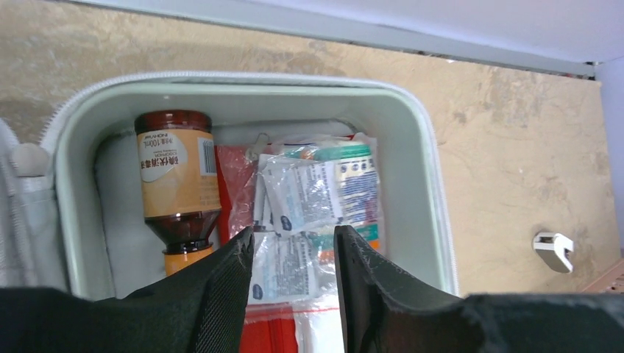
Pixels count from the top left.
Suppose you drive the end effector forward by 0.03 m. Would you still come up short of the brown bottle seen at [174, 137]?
yes

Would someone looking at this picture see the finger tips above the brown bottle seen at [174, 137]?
no

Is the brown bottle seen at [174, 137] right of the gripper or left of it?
left

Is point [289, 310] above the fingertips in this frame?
no

